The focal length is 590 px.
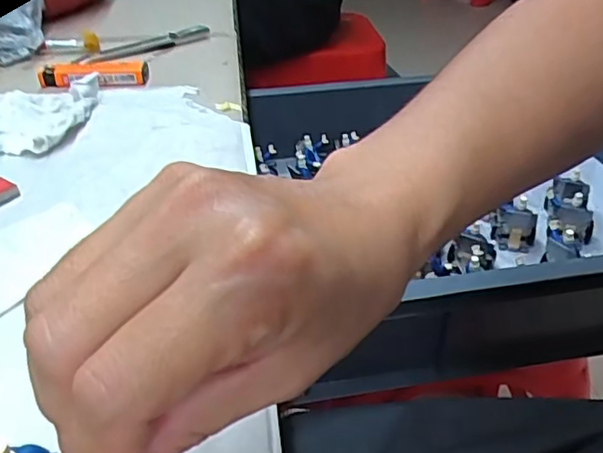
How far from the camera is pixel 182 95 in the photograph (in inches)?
16.98

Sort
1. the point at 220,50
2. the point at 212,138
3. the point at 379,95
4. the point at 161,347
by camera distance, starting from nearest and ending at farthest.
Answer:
the point at 161,347, the point at 212,138, the point at 220,50, the point at 379,95

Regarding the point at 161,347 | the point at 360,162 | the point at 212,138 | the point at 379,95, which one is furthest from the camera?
the point at 379,95

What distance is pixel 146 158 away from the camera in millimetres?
361

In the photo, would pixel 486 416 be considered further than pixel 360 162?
Yes

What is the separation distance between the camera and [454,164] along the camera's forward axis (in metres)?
0.194

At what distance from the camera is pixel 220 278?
117mm

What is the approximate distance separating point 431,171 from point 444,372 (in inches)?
14.88

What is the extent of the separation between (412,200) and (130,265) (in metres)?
0.089

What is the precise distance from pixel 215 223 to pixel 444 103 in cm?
12.5

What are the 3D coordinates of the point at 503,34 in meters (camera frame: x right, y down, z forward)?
(0.086, -0.082, 0.251)

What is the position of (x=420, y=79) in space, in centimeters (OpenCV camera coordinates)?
(16.4, -20.2, 81.6)

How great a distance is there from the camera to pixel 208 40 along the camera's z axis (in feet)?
1.724

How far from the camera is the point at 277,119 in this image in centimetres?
76.3

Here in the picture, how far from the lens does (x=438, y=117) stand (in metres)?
0.209

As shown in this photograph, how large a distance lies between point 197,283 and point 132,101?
33.8 centimetres

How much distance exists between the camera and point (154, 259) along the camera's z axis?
12.5 centimetres

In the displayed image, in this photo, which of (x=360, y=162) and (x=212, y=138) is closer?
(x=360, y=162)

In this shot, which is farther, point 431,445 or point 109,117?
point 109,117

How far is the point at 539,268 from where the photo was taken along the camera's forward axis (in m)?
0.465

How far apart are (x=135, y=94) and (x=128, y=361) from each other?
0.354 metres

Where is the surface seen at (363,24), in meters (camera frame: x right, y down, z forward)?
(0.139, -0.450, 1.319)
